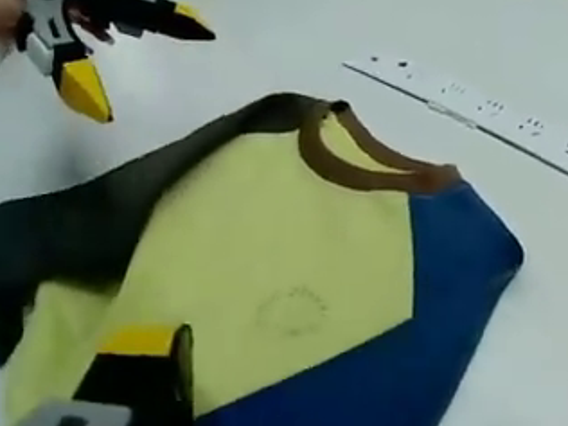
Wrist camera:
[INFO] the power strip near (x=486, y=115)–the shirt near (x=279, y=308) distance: 0.232 m
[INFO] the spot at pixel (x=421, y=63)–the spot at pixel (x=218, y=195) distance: 0.257 m
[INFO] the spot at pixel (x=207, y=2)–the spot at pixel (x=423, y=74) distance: 0.562 m
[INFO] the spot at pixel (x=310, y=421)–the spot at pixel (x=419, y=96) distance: 0.284 m
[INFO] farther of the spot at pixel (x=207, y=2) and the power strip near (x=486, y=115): the spot at pixel (x=207, y=2)
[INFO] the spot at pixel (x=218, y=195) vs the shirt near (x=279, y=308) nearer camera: the shirt near (x=279, y=308)
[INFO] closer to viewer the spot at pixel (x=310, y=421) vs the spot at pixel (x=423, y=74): the spot at pixel (x=310, y=421)
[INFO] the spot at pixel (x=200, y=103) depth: 0.373 m
